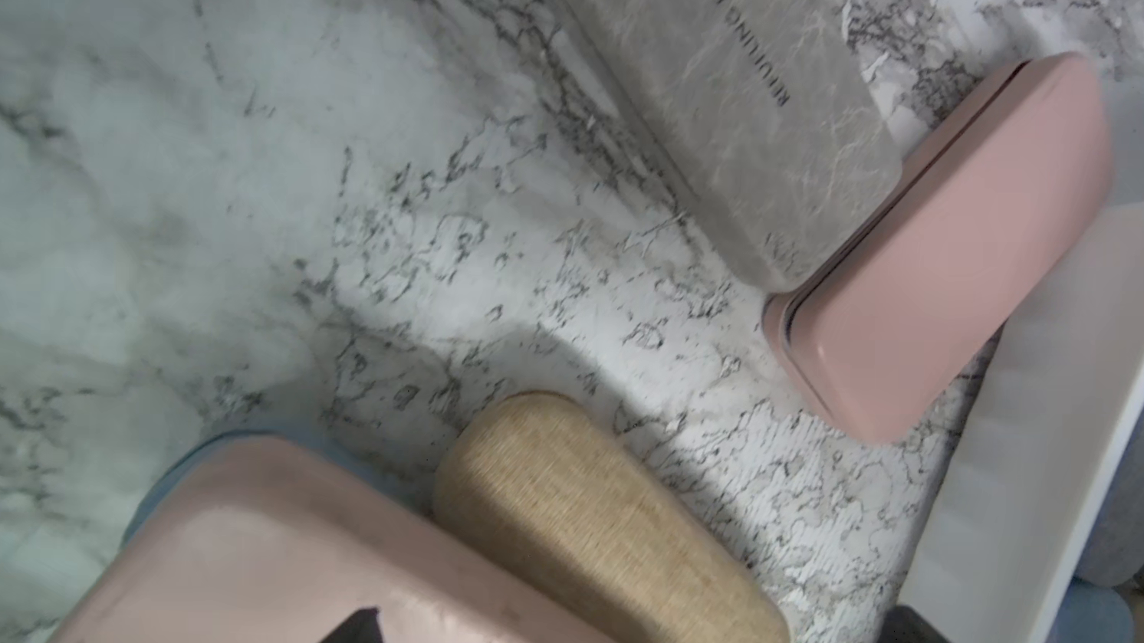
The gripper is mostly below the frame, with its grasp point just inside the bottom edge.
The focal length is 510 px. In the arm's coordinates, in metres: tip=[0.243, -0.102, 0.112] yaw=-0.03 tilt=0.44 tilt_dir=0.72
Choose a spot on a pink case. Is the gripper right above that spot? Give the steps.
Pink case: pixel (899, 310)
Spot straight below the gripper: (546, 476)
Offset right in the image ≈ 0.133 m
Offset up in the image ≈ 0.044 m
Image right, in the arm's axes = (cos(yaw), sin(yaw)) = (cos(-0.03), sin(-0.03)) = (1.000, -0.030)
Image up, in the arm's axes = (-sin(yaw), cos(yaw)) = (0.030, 1.000)
Move = offset right · image right + offset up · image up = 0.133 · (1.000, -0.030) + 0.044 · (0.030, 1.000) = (0.134, 0.040) m
New position = tip + move = (0.243, -0.102) + (0.134, 0.040) = (0.377, -0.062) m
Distance to move = √(0.134² + 0.040²) = 0.140 m
Lined up (within 0.02 m)? 0.140 ≥ 0.02, so no
